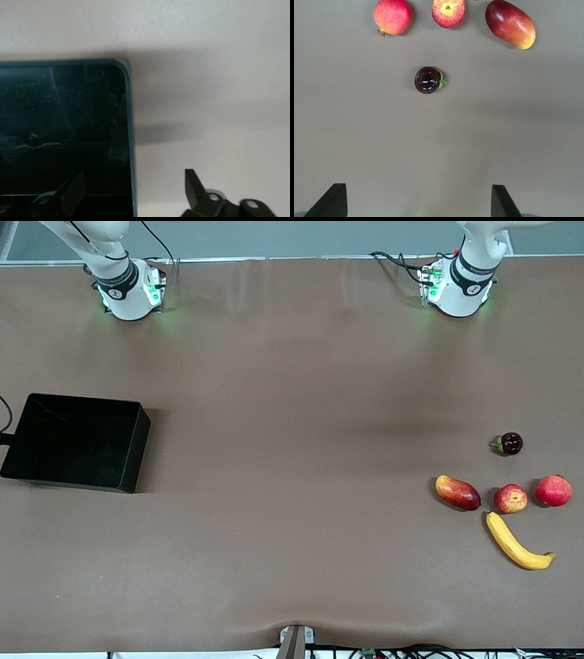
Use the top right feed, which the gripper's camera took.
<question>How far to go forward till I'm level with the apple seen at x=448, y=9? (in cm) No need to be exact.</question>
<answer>34 centimeters</answer>
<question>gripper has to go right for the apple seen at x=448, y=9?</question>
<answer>yes</answer>
